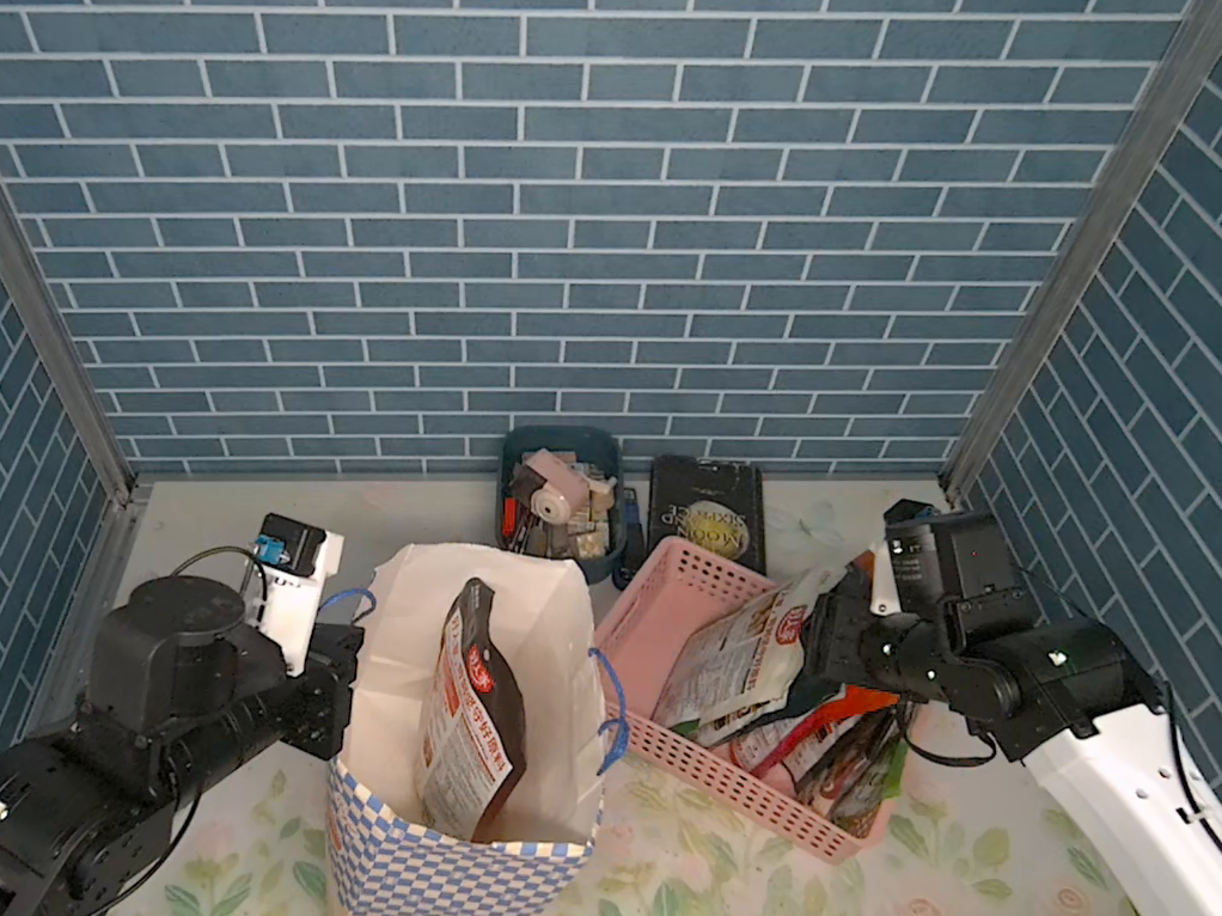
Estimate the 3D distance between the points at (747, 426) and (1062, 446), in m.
0.373
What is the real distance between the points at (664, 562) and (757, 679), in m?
0.261
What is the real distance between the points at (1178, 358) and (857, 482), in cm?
43.3
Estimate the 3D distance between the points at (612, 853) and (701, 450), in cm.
59.4
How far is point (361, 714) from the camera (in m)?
0.963
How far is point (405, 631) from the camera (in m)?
0.870
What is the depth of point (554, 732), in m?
0.804
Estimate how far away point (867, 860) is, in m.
0.897
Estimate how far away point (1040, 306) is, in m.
1.049
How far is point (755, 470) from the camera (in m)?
1.237
